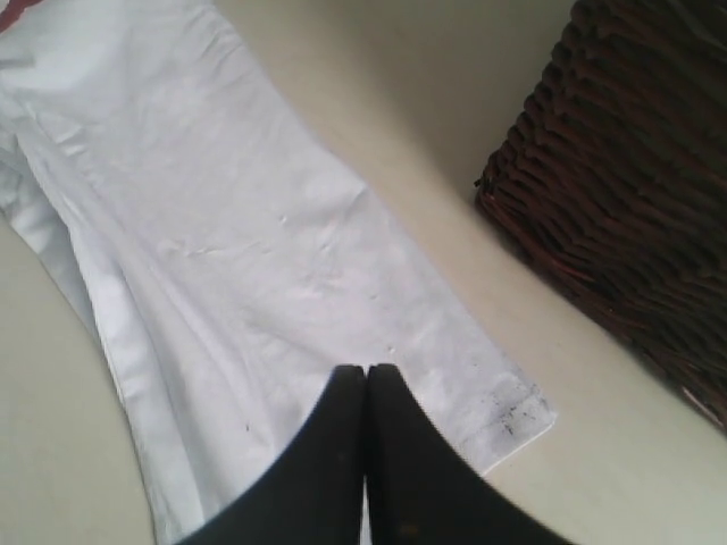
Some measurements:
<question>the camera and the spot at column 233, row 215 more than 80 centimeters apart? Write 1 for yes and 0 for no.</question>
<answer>0</answer>
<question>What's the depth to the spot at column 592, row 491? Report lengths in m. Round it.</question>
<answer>roughly 0.32 meters</answer>
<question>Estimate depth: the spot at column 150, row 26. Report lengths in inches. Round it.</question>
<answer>roughly 15 inches</answer>
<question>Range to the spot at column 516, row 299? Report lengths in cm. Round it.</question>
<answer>roughly 34 centimeters</answer>
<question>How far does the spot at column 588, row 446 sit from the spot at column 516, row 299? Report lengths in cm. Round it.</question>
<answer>roughly 9 centimeters</answer>
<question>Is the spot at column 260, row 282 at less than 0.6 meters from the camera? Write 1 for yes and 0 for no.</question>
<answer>1</answer>
